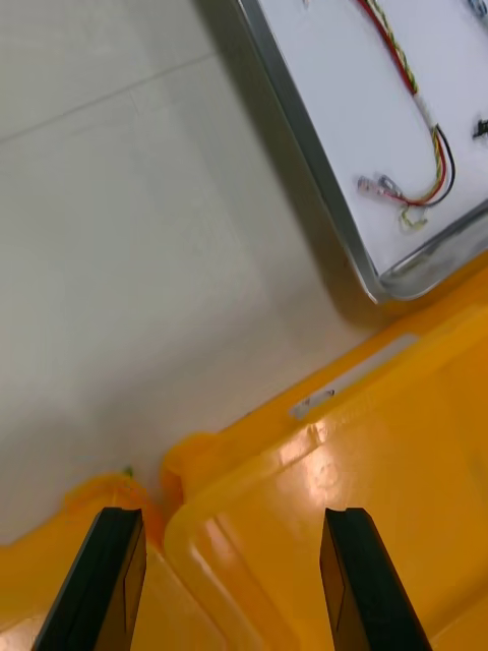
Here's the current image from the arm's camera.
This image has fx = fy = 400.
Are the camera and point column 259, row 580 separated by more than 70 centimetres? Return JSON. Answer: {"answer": false}
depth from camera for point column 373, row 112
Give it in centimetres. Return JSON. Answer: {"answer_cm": 24.5}
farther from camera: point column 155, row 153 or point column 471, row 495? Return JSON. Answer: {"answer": "point column 471, row 495"}
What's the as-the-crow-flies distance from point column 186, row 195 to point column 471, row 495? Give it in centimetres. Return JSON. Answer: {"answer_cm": 33.7}
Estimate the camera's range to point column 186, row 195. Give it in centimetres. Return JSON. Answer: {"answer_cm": 22.4}
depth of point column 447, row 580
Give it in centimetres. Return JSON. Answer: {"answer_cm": 35.0}
